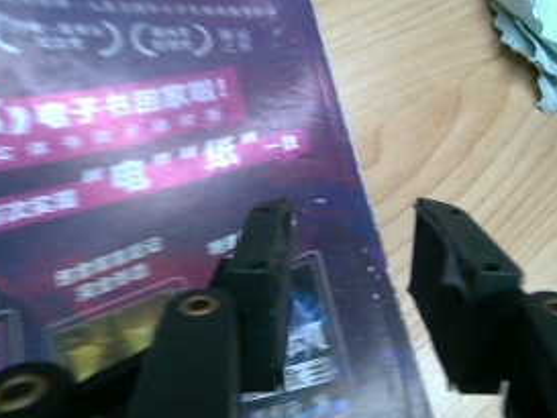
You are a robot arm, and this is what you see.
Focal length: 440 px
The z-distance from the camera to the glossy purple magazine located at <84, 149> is 15 cm.
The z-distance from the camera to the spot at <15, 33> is 16 cm.
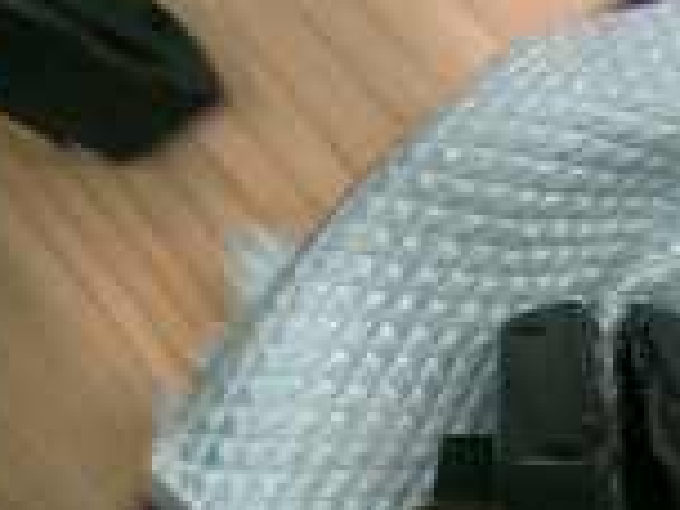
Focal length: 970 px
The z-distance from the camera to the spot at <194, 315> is 13 cm.
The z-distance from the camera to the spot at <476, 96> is 10 cm.
